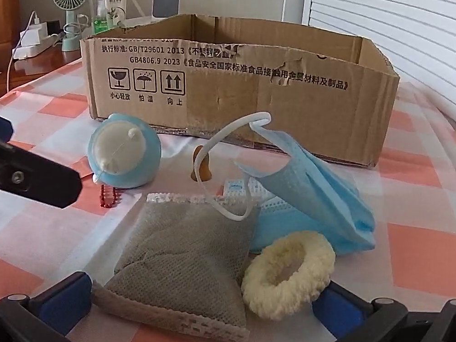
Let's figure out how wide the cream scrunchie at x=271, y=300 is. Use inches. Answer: Somewhere near 1.7 inches.
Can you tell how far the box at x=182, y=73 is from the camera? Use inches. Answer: Roughly 9.6 inches.
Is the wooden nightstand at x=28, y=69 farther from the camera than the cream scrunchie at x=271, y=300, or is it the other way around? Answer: That's the wooden nightstand.
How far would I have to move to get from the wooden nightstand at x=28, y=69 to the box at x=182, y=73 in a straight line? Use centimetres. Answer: Roughly 60.3 centimetres in a straight line.
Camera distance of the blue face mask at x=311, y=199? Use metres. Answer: Roughly 0.145 metres from the viewpoint.
